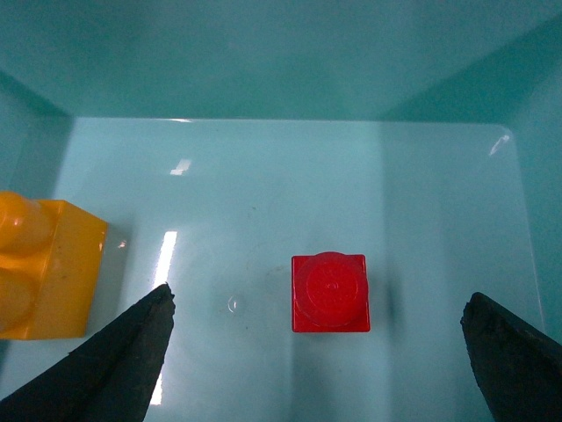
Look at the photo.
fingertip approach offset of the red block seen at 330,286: 24 millimetres
